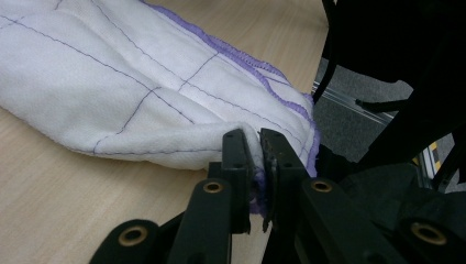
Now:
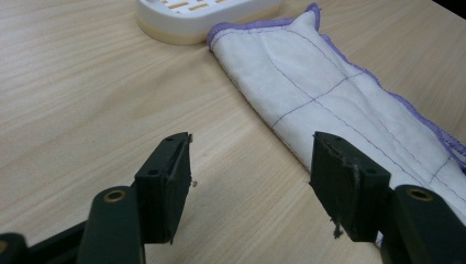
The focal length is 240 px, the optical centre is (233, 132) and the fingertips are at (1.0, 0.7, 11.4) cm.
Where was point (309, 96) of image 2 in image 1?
[8, 19]
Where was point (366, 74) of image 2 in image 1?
out of view
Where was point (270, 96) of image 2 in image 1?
out of view
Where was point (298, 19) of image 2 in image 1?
out of view
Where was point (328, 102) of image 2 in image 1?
[34, 21]
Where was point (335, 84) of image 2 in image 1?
[60, 1]
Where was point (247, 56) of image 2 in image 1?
out of view
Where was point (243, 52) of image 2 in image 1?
out of view
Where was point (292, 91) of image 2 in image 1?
out of view
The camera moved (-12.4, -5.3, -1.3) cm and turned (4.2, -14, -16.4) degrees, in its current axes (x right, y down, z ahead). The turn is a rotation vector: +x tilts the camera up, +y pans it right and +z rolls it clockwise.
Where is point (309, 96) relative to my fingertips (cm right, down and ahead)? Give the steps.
Same point in image 1: (8, 19)
Lens distortion: small
With the camera's turn undone = (8, 19) rotated by (-4.2, 14, 16.4) degrees = (133, 14)
Disparity in x = 133 - 309 = -176 px
Pixels from centre = 133 - 233 = -100 px
Depth = (focal length · move right - pixels from centre · move ahead) / disparity = (240 · (-12.4) - (-100) · (-1.3)) / (-176) = (-2976 - 130) / (-176) = -3106 / (-176) = 17.6 cm
Right of the camera = (x - centre x) · depth / focal length = (309 - 233) · 17.6 / 240 = 5.6 cm
Down from the camera = (y - centre y) · depth / focal length = (96 - 132) · 17.6 / 240 = -2.6 cm
From the fingertips = (right, down, depth) - fingertips = (5.6, -2.6, 17.6) - (1.0, 0.7, 11.4) = (4.6, -3.3, 6.2) cm
Between the fingers? no
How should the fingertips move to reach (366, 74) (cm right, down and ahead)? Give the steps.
Same point in image 1: out of view, so can't triangulate
Estimated depth ≈ 22.0 cm
Right of the camera ≈ 12.4 cm
Down from the camera ≈ -5.4 cm
From the fingertips = (right, down, depth) - fingertips = (12.4, -5.4, 22.0) - (1.0, 0.7, 11.4) = (11.4, -6.1, 10.6) cm
Between the fingers? no
